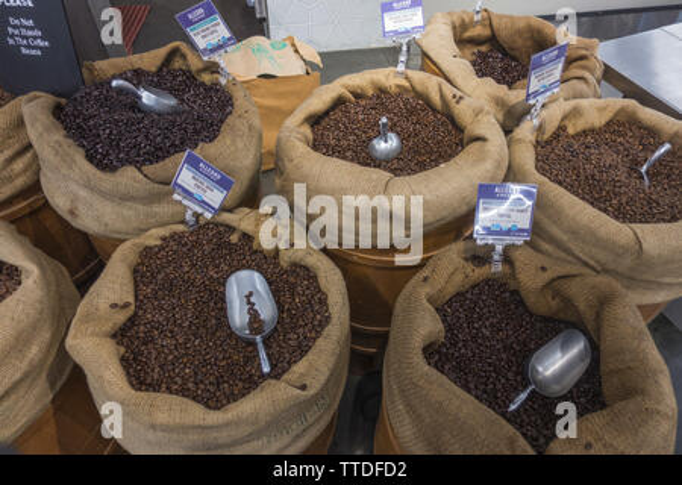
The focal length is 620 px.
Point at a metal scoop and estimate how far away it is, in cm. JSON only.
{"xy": [241, 309], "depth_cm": 123.3}
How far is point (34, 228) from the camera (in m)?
1.595
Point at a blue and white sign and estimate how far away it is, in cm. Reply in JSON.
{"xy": [200, 185], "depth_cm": 132.6}
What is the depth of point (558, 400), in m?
1.178
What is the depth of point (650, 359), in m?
1.117
